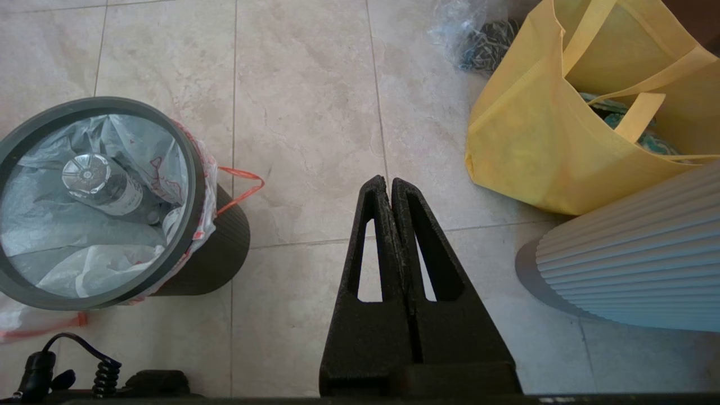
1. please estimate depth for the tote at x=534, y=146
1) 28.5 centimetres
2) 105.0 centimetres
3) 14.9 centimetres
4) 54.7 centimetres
4
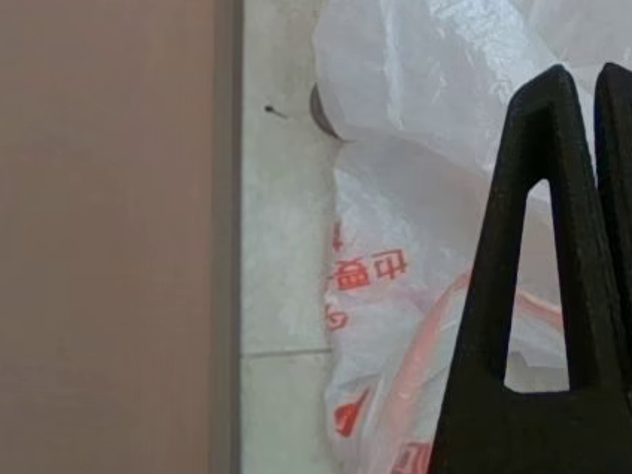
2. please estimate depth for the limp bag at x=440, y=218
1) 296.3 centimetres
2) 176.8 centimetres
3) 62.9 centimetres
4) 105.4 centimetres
3
